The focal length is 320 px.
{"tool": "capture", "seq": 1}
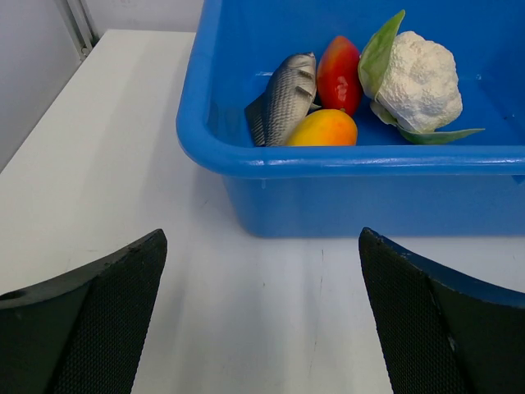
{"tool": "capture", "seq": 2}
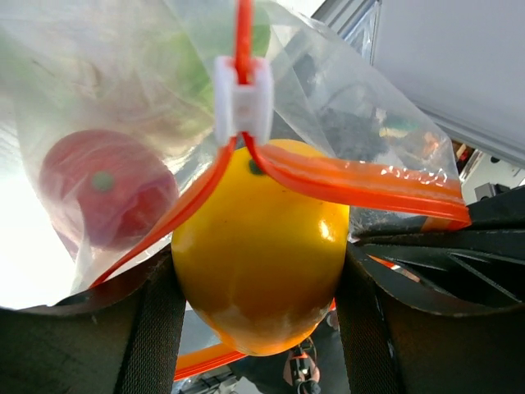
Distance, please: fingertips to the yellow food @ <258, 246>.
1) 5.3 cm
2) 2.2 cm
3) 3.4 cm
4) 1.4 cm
1
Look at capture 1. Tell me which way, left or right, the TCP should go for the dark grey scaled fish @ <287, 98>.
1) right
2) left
1
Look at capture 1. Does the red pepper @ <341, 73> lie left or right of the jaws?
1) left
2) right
2
